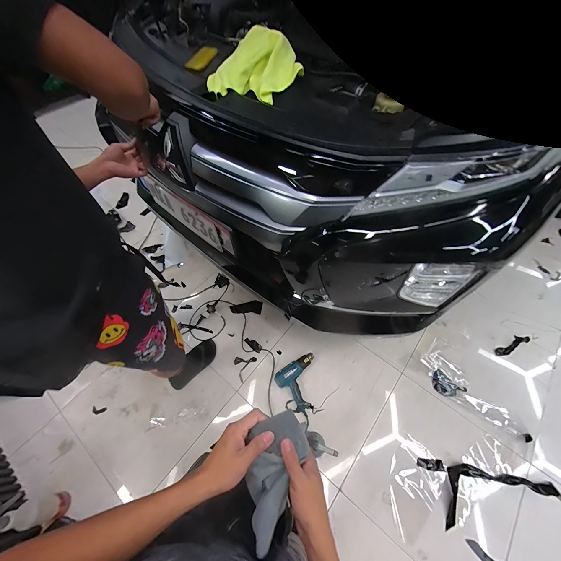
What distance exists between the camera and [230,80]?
669mm

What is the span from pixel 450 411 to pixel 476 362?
0.37 metres

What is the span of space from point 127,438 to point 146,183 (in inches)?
47.46

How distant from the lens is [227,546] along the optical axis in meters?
0.34

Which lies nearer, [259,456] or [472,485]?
[259,456]

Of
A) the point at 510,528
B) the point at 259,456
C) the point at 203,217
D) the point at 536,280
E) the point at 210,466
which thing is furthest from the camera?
the point at 536,280

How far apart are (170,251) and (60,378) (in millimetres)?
1400

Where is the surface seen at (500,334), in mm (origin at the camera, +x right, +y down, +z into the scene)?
(1286, 314, 1469)

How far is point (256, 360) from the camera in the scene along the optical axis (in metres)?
1.40

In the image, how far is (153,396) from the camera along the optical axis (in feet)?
4.37

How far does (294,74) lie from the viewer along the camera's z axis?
69.8 centimetres

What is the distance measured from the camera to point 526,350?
4.631 ft

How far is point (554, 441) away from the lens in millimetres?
1457

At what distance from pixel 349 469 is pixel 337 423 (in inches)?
7.25

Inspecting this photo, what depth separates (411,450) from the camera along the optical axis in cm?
118.0

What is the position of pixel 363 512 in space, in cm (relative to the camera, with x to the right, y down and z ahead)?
(35.0, 98.4, 106.5)

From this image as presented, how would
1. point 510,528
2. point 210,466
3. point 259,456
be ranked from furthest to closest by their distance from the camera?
1. point 510,528
2. point 259,456
3. point 210,466

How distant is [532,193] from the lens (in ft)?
2.01

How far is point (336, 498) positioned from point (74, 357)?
119.0 centimetres

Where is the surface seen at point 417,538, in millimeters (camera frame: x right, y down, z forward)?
(555, 1045, 1018)

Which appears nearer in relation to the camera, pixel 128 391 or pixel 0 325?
pixel 0 325

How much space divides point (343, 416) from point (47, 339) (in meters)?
1.24

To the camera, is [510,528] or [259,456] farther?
[510,528]
